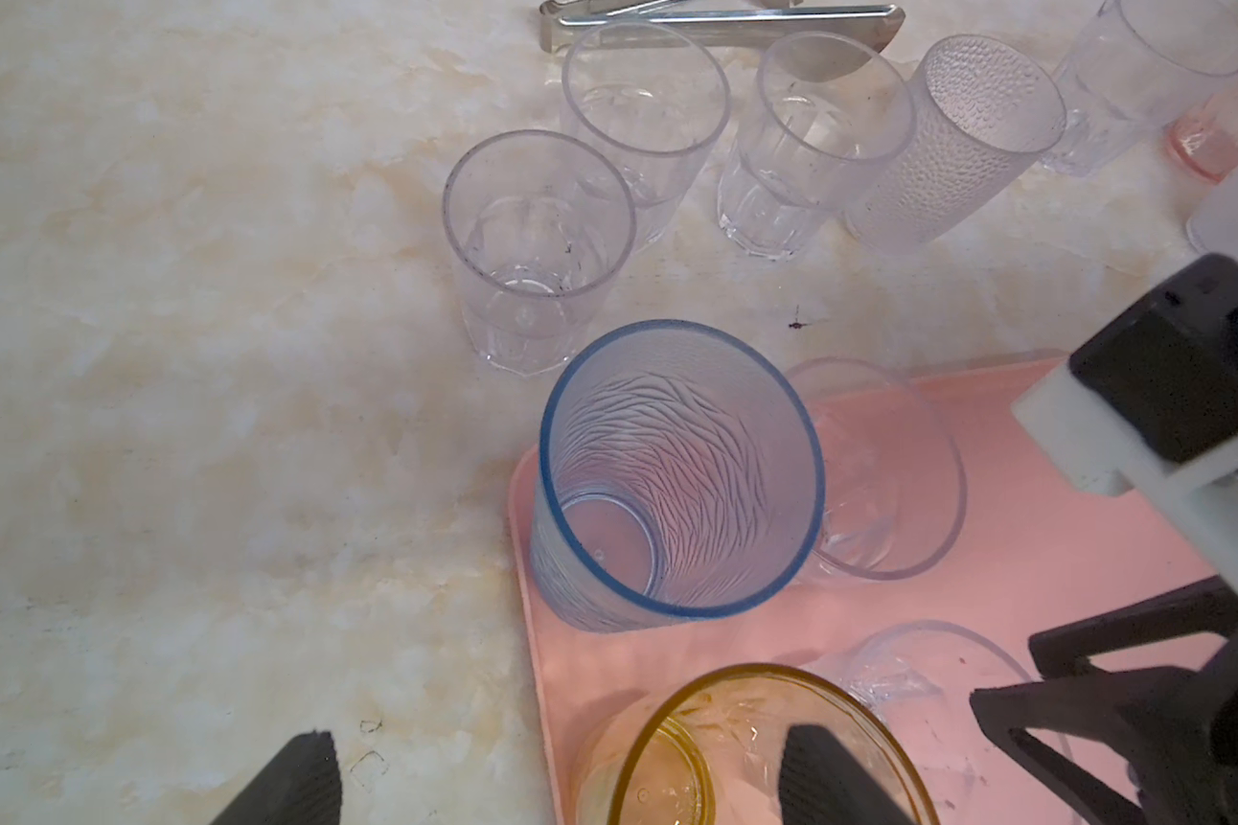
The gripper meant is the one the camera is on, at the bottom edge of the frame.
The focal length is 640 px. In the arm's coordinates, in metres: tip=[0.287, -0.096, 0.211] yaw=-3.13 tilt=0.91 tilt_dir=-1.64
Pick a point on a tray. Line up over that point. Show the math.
Tray: at (1058, 557)
Where the gripper would land: (503, 746)
Offset right in the picture ≈ 0.290 m
Offset up in the picture ≈ 0.080 m
Picture right, in the arm's axes = (cos(yaw), sin(yaw)) = (cos(-3.13), sin(-3.13)) = (-1.000, -0.012)
Picture up, in the arm's axes = (-sin(yaw), cos(yaw)) = (0.012, -1.000)
Move = offset right × picture right + offset up × picture up = 0.290 × (-1.000, -0.012) + 0.080 × (0.012, -1.000) = (-0.289, -0.083) m
Target = tip + move = (0.287, -0.096) + (-0.289, -0.083) = (-0.002, -0.179) m
Length of the move = √((-0.289)² + (-0.083)²) = 0.301 m
Lined up before moving (within 0.02 m)? 0.301 ≥ 0.02, so no
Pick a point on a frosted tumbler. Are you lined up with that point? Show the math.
Frosted tumbler: at (700, 397)
Where the gripper would land: (503, 746)
Offset right in the picture ≈ 0.062 m
Offset up in the picture ≈ 0.103 m
Picture right, in the arm's axes = (cos(yaw), sin(yaw)) = (cos(-3.13), sin(-3.13)) = (-1.000, -0.012)
Picture up, in the arm's axes = (-sin(yaw), cos(yaw)) = (0.012, -1.000)
Move = offset right × picture right + offset up × picture up = 0.062 × (-1.000, -0.012) + 0.103 × (0.012, -1.000) = (-0.061, -0.104) m
Target = tip + move = (0.287, -0.096) + (-0.061, -0.104) = (0.226, -0.200) m
Length of the move = √((-0.061)² + (-0.104)²) = 0.121 m
Lined up (within 0.02 m)? 0.121 ≥ 0.02, so no
